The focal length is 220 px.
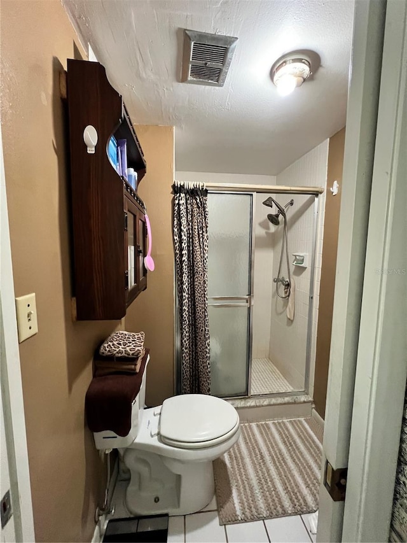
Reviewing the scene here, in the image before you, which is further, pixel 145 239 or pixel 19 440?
pixel 145 239

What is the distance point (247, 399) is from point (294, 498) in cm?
73

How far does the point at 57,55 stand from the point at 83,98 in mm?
164

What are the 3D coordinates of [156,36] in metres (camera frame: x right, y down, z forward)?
(-0.20, -1.01, 0.96)

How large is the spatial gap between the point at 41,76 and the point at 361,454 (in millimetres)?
1257

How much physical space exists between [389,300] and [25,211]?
849mm

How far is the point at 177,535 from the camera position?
1128 mm

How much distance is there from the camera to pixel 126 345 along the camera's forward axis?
3.71 feet

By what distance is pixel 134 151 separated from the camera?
123cm

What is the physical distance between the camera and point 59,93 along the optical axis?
78cm

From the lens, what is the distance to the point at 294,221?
2277 millimetres

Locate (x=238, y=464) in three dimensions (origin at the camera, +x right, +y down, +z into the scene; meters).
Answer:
(0.23, 1.30, 1.50)

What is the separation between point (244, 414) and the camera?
6.28 feet

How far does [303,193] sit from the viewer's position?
1.89 m

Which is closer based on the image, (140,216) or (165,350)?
(140,216)

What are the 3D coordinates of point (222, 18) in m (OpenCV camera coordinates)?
(0.07, -0.99, 0.87)

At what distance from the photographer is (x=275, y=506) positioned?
1.24 meters

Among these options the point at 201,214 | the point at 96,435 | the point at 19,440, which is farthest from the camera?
the point at 201,214

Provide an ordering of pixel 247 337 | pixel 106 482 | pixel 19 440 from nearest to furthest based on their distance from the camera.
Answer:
pixel 19 440 < pixel 106 482 < pixel 247 337

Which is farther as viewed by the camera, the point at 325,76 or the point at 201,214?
the point at 201,214

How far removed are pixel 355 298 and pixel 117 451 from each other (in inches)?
68.8

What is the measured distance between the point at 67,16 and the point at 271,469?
2.56 metres

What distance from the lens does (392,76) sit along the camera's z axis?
0.36 m
